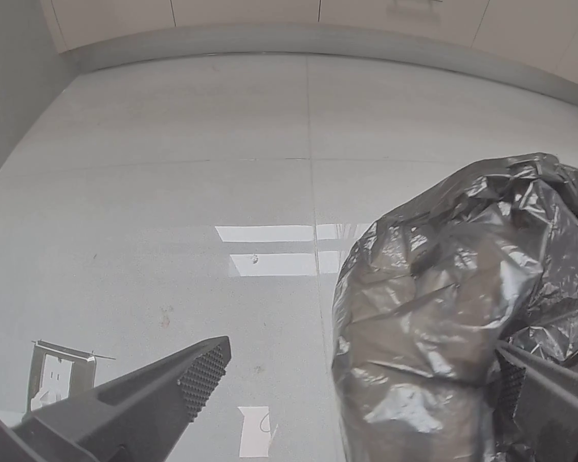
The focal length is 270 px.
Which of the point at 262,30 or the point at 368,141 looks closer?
the point at 368,141

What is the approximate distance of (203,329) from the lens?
0.30 meters

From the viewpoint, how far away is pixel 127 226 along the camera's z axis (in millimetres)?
386

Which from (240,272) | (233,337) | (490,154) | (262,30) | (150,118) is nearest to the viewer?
(233,337)

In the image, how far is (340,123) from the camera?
49.7 cm

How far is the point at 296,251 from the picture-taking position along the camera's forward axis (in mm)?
352

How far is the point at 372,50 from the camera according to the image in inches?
25.10

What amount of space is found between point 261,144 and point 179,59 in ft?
1.64

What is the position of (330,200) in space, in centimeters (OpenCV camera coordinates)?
(6.1, -4.6, 39.5)

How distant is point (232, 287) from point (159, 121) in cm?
41.0

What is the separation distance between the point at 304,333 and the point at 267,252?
0.12 metres

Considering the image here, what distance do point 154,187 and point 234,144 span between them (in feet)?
0.51

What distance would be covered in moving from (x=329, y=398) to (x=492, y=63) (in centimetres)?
98.9

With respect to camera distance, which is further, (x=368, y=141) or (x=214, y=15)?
(x=214, y=15)

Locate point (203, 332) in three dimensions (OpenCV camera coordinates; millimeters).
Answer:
(-103, 119, 304)

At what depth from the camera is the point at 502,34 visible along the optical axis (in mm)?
474

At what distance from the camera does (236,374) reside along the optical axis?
0.28 m

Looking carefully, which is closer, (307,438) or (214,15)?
(307,438)

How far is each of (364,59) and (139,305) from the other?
2.635 feet

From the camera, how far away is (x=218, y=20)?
1.846 feet

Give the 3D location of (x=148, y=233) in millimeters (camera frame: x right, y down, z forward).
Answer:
(-206, 6, 378)

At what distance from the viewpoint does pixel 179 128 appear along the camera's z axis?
505 mm

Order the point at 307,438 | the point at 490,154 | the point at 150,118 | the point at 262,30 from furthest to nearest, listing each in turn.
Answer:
1. the point at 262,30
2. the point at 150,118
3. the point at 490,154
4. the point at 307,438
